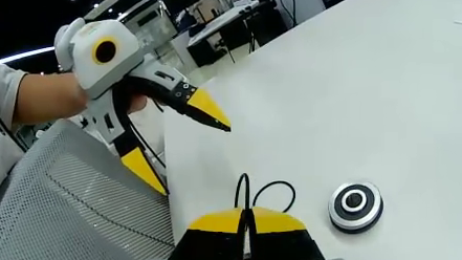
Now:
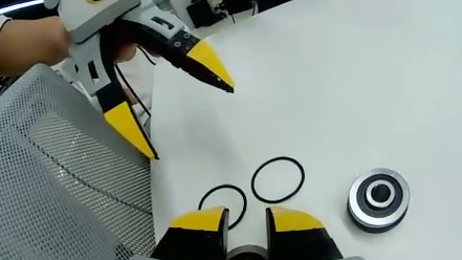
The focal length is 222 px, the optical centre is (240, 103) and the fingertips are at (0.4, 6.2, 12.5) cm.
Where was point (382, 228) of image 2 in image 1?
[359, 229]
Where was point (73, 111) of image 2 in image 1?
[95, 158]
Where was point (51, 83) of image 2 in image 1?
[74, 135]
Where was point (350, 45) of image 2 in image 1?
[333, 73]
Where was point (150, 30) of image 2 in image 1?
[154, 84]
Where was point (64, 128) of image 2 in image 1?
[88, 173]
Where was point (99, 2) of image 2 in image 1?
[107, 63]
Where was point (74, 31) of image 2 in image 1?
[89, 89]
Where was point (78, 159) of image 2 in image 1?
[102, 199]
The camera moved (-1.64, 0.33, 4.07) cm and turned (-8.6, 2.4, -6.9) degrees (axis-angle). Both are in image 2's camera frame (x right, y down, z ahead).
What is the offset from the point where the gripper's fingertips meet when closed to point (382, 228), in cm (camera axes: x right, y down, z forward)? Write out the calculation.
In image 1: (359, 229)
Lens distortion: too large to triangulate
Depth by eye: about 9.7 cm
Right of the camera: about 8.5 cm
Down from the camera: about 7.5 cm
Offset = (right, down, depth) - fingertips = (8.5, 7.5, 9.7) - (0.4, 6.2, 12.5) = (8.1, 1.3, -2.8) cm
Between the fingers? no
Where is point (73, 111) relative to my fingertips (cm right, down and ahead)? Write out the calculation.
In image 1: (95, 158)
Lens distortion: too large to triangulate
Depth by eye: about 21.5 cm
Right of the camera: about -20.3 cm
Down from the camera: about 1.0 cm
Offset = (right, down, depth) - fingertips = (-20.3, 1.0, 21.5) - (0.4, 6.2, 12.5) = (-20.7, -5.2, 9.0) cm
Between the fingers? no
